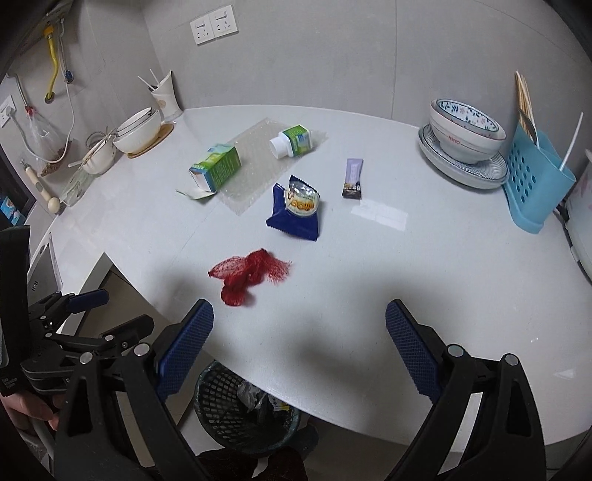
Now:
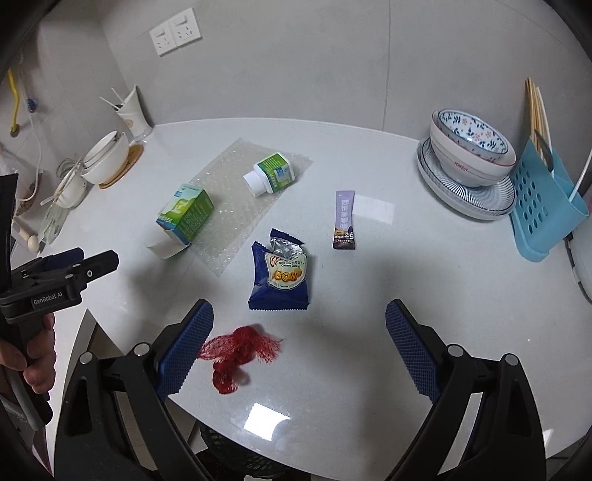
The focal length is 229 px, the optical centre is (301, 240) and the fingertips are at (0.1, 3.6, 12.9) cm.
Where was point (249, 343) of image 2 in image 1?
[261, 264]
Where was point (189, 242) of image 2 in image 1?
[216, 190]
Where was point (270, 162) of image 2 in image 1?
[293, 130]
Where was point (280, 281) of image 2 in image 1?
[295, 207]
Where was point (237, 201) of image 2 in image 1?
[261, 162]
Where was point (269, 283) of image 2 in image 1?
[286, 209]
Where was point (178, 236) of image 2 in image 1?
[208, 181]
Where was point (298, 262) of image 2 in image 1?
[312, 197]
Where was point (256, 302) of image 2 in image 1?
[273, 222]
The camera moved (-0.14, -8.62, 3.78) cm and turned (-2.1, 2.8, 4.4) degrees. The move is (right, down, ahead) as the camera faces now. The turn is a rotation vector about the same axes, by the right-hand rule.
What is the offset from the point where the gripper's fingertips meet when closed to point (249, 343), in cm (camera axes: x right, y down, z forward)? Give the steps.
Same point in image 1: (261, 264)
Lens distortion: too large to triangulate
Estimated depth ≈ 21.6 cm
Right of the camera ≈ -5.4 cm
Down from the camera ≈ 10.6 cm
Offset = (right, down, depth) − fingertips = (-5.4, 10.6, 21.6) − (0.1, 3.6, 12.9) = (-5.5, 7.0, 8.7) cm
Between the fingers? no
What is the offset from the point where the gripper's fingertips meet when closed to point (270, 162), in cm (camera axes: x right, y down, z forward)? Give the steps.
Same point in image 1: (293, 130)
Lens distortion: too large to triangulate
Estimated depth ≈ 31.0 cm
Right of the camera ≈ -4.4 cm
Down from the camera ≈ -11.2 cm
Offset = (right, down, depth) − fingertips = (-4.4, -11.2, 31.0) − (0.1, 3.6, 12.9) = (-4.5, -14.8, 18.1) cm
Between the fingers? no
